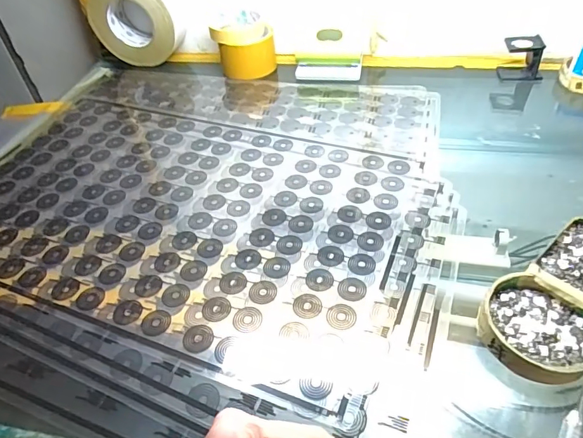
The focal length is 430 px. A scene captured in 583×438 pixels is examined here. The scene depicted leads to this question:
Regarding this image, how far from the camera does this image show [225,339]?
1.136 feet

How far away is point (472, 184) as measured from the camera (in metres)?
0.73

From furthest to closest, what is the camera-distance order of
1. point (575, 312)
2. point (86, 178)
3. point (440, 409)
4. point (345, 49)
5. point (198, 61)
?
point (198, 61), point (345, 49), point (86, 178), point (575, 312), point (440, 409)

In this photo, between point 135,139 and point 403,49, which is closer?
point 135,139

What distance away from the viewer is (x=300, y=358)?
33.1 cm

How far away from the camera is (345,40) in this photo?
64.5 centimetres

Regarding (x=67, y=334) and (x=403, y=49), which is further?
(x=403, y=49)

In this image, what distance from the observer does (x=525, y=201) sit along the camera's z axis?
692mm

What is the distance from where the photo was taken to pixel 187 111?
2.021 feet

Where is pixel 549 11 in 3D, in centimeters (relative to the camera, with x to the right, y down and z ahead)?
(38.0, -30.5, 63.2)

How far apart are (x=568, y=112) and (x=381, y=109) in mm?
304

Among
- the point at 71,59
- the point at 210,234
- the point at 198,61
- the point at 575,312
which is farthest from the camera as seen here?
the point at 71,59

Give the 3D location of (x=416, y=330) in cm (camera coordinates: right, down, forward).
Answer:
(9.9, 8.9, 34.2)

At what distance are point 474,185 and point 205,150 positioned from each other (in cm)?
46.0

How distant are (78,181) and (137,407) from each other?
0.31 m

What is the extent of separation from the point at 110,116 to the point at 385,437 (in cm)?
54.8

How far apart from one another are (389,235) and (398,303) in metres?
0.08

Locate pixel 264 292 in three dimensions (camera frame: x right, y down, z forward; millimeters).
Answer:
(-24, 65, 378)

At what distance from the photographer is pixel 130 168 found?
52.5 cm

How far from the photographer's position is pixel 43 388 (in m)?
0.33

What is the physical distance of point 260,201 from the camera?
465 millimetres

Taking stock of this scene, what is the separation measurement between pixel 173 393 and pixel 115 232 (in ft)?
0.65

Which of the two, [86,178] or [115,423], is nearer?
[115,423]
